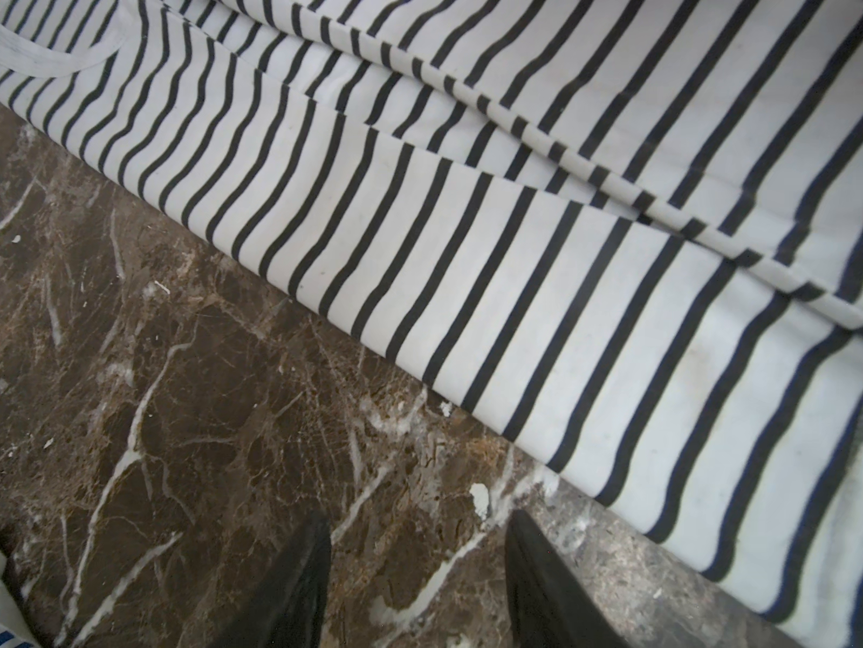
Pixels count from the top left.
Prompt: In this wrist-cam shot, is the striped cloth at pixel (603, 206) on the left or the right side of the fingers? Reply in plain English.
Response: My answer: right.

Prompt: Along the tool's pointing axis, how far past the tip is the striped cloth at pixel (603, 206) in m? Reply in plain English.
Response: About 0.089 metres, forward only.

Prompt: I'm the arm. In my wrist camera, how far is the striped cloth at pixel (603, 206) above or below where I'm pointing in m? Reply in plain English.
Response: Shift 0.061 metres up to line up.

